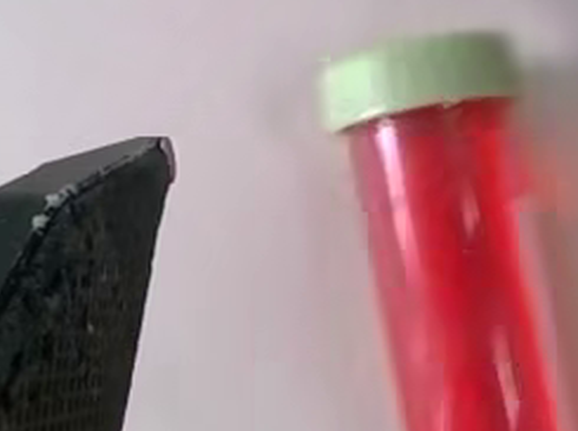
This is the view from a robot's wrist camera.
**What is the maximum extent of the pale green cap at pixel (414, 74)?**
That's around 3.5 centimetres.

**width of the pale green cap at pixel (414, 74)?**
1.2 centimetres or so.

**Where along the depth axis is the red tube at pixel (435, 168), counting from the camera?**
About 16.1 centimetres.

